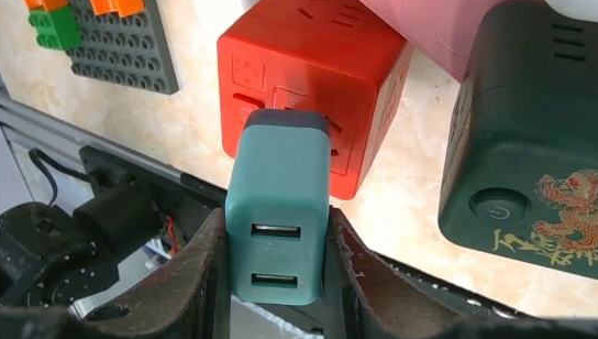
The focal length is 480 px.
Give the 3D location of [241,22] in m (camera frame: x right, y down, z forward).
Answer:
(-0.020, -0.051, 0.164)

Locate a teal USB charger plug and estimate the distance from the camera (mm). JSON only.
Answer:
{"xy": [277, 215], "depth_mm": 117}

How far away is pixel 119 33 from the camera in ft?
1.14

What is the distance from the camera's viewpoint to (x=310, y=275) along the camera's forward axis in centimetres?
12.7

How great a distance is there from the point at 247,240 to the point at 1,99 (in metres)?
0.59

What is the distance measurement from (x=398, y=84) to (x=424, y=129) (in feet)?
0.20

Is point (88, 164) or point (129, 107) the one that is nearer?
point (129, 107)

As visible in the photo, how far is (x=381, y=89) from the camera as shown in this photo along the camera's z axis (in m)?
0.15

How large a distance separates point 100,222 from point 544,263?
0.35 metres

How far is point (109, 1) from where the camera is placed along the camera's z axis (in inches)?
12.34

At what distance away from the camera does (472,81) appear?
13.2cm

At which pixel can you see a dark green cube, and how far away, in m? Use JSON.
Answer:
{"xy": [588, 149], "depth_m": 0.107}

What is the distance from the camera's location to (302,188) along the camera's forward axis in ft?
0.39

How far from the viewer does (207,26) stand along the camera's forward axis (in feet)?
0.87

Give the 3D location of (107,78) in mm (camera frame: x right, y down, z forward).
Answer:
(-158, -75, 387)

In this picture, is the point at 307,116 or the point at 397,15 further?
the point at 397,15

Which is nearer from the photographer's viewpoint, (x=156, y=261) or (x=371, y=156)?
(x=371, y=156)

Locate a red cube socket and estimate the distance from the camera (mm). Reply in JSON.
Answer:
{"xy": [301, 48], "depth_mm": 155}

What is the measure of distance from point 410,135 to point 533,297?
0.362 feet

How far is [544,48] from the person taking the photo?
12.4cm
